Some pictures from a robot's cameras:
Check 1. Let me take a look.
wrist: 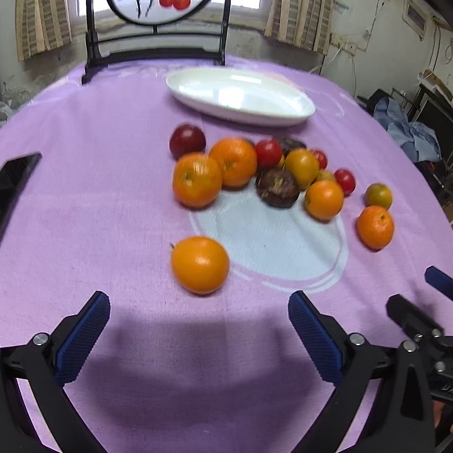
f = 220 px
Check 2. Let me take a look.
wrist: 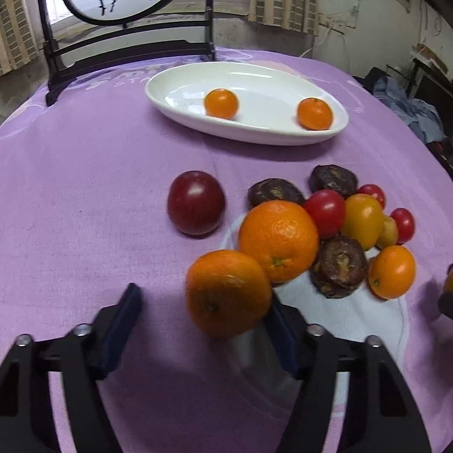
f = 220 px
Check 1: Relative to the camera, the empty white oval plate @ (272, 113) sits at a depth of 9 inches.
